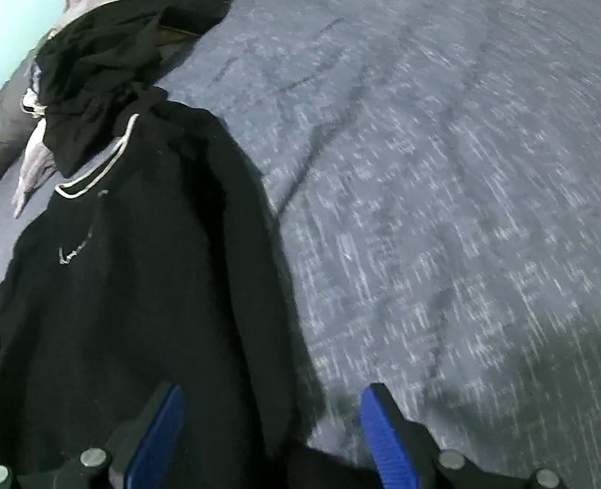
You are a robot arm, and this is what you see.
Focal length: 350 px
Of the surface at (396, 389) and the surface at (213, 135), the more distant from the viewpoint is the surface at (213, 135).
Subtracting the depth of the surface at (311, 398) from that of the surface at (290, 237) gives 2.1in.
Looking through the camera, the surface at (221, 54) is about 17.1in away.
Of the surface at (240, 176) and the surface at (468, 227), the one nearer the lens is the surface at (468, 227).
